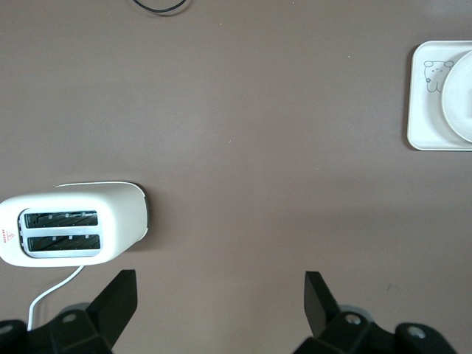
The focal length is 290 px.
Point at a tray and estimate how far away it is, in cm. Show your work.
Pixel: (430, 133)
Opposite edges: (439, 41), (439, 150)
Size in the image = 150 − 41 = 109 px
Physical size ≈ 22.0 cm
Depth = focal length × physical size / size in the image = 290 × 22.0 / 109 = 58.5 cm
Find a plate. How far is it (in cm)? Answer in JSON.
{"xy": [458, 84], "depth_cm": 58.6}
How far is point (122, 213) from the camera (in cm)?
50.5
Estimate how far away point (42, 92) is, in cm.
61.6
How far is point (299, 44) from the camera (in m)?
0.59
